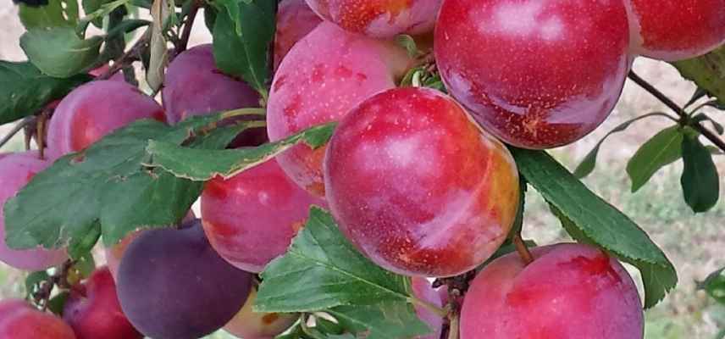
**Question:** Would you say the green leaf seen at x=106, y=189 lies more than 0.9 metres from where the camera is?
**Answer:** No

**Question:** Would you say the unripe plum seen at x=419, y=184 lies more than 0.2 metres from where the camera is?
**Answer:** Yes

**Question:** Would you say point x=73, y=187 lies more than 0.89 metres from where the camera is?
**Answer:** No

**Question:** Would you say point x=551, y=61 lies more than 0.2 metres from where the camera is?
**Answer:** Yes

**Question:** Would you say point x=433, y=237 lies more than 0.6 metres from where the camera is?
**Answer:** No

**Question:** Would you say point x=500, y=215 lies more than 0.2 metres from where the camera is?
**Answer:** Yes

